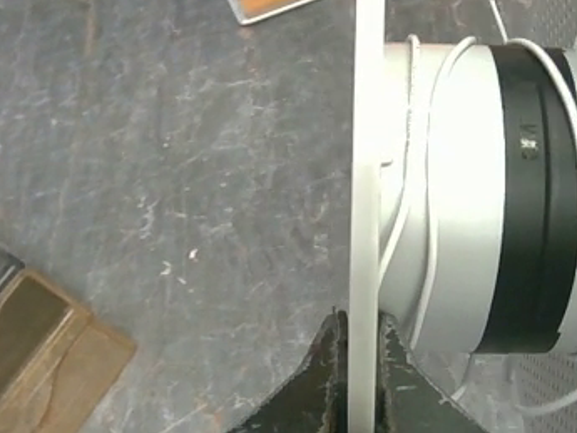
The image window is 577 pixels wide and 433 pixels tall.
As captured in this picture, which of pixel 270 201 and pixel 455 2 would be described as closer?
pixel 270 201

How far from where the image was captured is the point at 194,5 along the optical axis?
67.7 centimetres

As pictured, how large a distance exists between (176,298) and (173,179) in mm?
112

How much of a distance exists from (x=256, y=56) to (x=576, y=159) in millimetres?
516

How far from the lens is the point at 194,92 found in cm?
61.9

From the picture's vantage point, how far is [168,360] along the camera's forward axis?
1.625 feet

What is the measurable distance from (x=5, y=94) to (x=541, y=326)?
67.5 centimetres

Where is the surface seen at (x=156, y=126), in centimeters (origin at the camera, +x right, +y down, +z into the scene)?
(-11.7, -8.1, 61.3)

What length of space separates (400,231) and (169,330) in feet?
1.326

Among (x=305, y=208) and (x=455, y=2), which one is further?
(x=455, y=2)

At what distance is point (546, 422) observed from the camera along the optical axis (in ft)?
0.612

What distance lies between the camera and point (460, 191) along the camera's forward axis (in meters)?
0.128

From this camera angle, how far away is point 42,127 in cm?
66.1

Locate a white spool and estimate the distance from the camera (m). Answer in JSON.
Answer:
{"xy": [454, 198], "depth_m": 0.128}

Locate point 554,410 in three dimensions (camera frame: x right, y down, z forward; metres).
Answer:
(0.073, 0.053, 0.170)

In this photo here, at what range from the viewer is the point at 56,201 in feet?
1.998

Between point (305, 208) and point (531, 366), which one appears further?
point (305, 208)

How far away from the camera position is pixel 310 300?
480 millimetres
